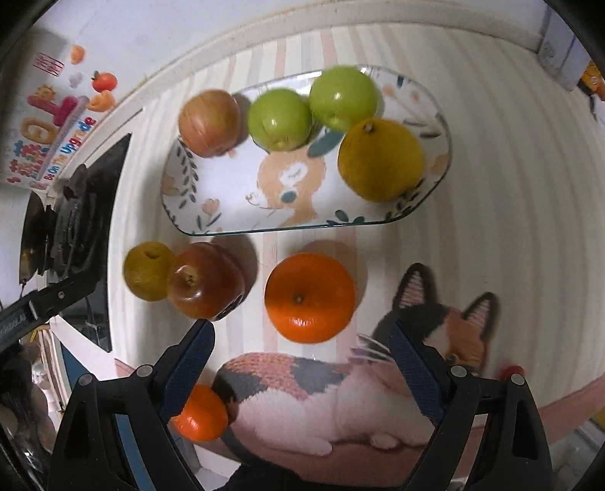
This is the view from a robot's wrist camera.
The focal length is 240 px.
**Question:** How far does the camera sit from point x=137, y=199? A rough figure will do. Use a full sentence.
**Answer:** The z-distance from the camera to point x=137, y=199 is 0.28 meters.

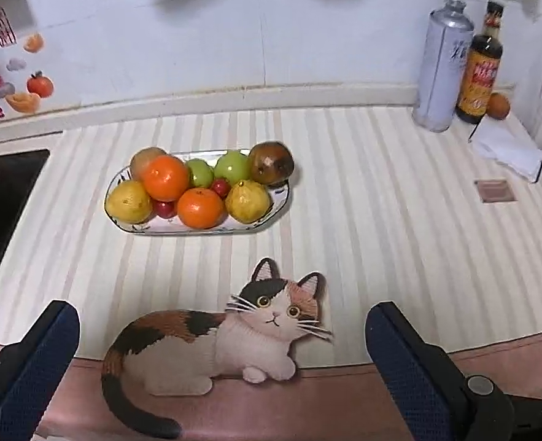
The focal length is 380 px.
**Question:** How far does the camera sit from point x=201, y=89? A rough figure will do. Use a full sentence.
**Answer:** The z-distance from the camera to point x=201, y=89 is 0.67 meters.

